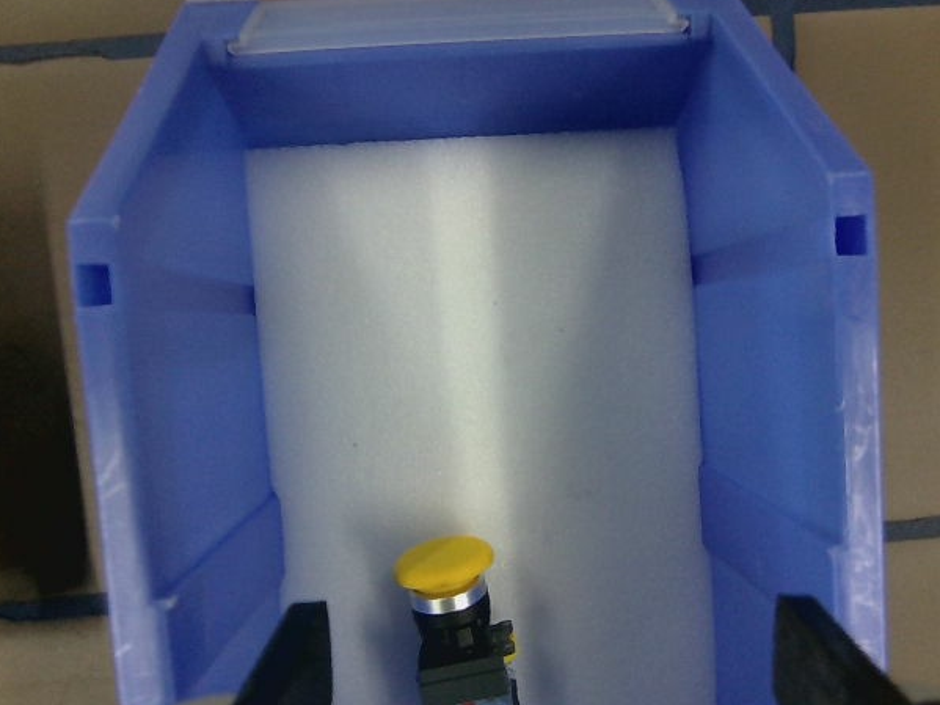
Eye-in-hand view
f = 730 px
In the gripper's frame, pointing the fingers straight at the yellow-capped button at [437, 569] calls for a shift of 3.3 cm to the left and 3.5 cm down.
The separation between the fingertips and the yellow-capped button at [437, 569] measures 11.8 cm.
